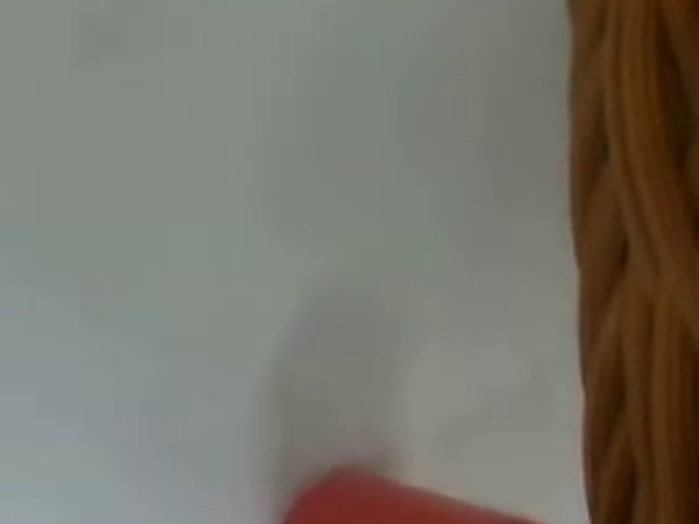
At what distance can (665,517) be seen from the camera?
0.437 feet

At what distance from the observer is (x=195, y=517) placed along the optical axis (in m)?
0.31

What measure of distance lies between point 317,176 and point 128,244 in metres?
0.04

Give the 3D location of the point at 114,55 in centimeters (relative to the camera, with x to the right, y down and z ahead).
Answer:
(-4.2, -3.8, 29.8)

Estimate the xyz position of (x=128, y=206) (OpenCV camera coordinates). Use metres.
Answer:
(-0.040, -0.010, 0.299)

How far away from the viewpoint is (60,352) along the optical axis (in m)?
0.29

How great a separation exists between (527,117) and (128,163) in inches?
3.51

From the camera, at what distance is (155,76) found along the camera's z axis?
302 millimetres

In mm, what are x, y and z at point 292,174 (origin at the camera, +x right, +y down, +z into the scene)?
(-11, -17, 317)

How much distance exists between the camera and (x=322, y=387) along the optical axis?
0.32 metres

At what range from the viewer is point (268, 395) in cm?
31.4

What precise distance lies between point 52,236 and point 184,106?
0.04 meters

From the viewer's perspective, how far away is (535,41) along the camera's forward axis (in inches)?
13.61

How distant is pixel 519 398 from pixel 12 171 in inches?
4.64

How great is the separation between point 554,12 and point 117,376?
0.12m

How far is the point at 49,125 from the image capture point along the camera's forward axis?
292 millimetres

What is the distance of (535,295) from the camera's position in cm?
34.6

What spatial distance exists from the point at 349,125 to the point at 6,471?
0.310 feet
